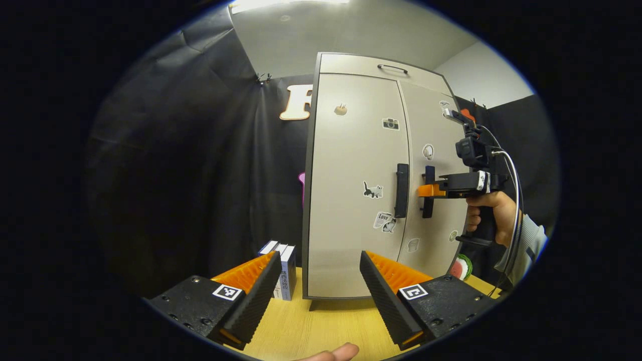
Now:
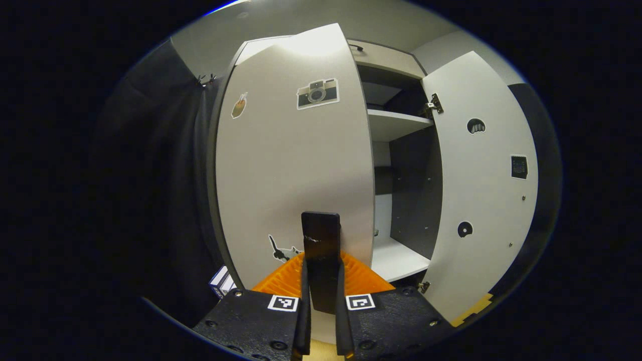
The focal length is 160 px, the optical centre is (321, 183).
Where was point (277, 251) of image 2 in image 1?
[364, 193]
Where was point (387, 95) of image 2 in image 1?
hidden
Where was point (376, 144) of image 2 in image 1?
hidden
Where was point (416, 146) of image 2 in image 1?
hidden
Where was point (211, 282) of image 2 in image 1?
[261, 251]
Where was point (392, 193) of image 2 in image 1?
hidden
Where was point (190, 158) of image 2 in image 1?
[250, 145]
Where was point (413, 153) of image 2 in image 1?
hidden
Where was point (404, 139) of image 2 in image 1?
hidden
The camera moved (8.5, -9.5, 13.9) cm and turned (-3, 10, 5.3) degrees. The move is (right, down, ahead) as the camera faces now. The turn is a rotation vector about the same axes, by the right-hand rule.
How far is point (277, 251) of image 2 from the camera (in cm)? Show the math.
Match in image 1: (364, 193)
Lens distortion: too large to triangulate
Estimated depth ≈ 17.7 cm
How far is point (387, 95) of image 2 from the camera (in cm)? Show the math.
Match in image 1: hidden, so can't triangulate
Estimated depth ≈ 46.8 cm
